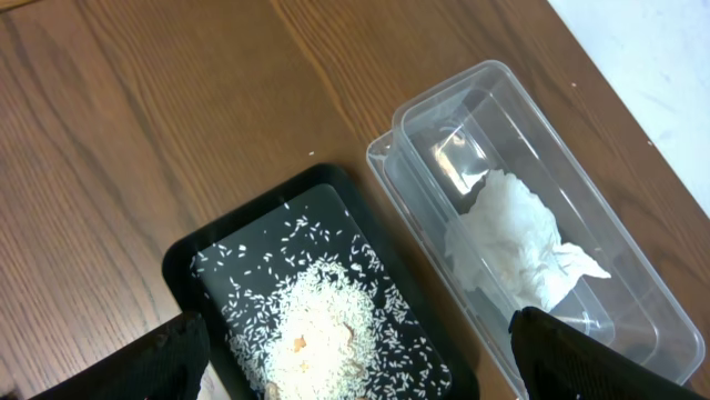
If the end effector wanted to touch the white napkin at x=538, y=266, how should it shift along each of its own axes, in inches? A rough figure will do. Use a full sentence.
Using the gripper's own axes, the move from the fingertips to the white napkin at x=538, y=266 is 7 inches right, 6 inches down and 9 inches forward.
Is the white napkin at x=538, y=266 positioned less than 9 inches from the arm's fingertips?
No
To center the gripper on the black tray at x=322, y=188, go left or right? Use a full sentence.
Measured against the claw, the black tray at x=322, y=188 lies left.
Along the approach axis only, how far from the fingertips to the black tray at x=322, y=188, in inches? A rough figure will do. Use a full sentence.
The approach depth from the fingertips to the black tray at x=322, y=188 is about 11 inches.
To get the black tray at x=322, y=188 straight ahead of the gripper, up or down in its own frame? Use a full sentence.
In the gripper frame, the vertical direction toward the black tray at x=322, y=188 is down.
